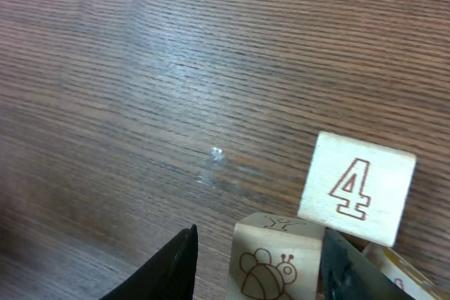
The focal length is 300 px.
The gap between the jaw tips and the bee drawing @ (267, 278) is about 1cm.
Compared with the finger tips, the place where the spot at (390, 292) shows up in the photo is lower.
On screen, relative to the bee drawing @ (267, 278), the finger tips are higher.
